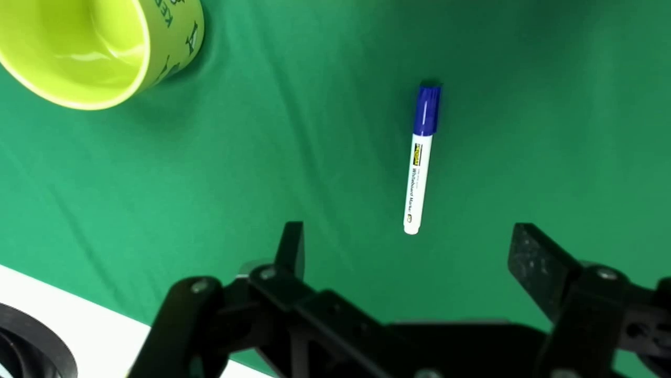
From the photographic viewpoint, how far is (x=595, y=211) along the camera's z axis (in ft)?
1.176

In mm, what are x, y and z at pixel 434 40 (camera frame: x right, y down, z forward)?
(72, -112, 288)

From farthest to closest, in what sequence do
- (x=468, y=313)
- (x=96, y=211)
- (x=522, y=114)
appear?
(x=468, y=313), (x=96, y=211), (x=522, y=114)

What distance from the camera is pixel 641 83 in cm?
30.2

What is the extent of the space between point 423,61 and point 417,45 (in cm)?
1.3

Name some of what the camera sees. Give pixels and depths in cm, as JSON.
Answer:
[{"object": "mug", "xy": [174, 50], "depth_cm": 23.6}, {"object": "marker", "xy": [418, 168], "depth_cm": 32.0}]

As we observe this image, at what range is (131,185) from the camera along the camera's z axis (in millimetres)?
345

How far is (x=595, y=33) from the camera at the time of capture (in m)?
0.285

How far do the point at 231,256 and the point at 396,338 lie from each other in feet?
1.074

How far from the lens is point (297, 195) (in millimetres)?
350

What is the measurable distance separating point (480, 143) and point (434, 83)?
0.067m

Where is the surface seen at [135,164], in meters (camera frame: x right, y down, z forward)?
(-0.177, -0.023, 0.336)

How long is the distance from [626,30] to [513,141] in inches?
4.24

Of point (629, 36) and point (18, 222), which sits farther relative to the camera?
point (18, 222)

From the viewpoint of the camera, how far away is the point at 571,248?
1.242 feet

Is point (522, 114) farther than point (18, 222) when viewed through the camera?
No

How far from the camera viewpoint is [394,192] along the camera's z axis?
1.142ft

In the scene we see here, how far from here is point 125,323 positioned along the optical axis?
431 millimetres
